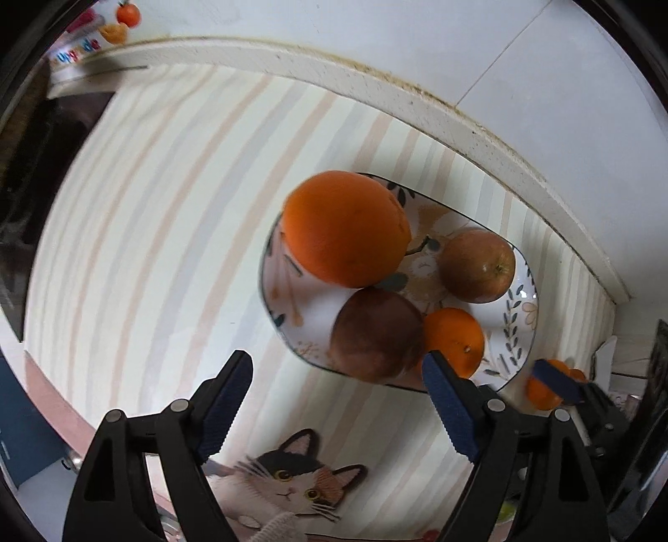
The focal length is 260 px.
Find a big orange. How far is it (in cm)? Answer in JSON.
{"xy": [346, 228], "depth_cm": 13.0}
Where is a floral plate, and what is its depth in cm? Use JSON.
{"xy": [302, 305], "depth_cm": 18.7}
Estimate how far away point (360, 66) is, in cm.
18.1
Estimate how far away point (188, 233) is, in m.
0.191
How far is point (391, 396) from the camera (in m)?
0.206
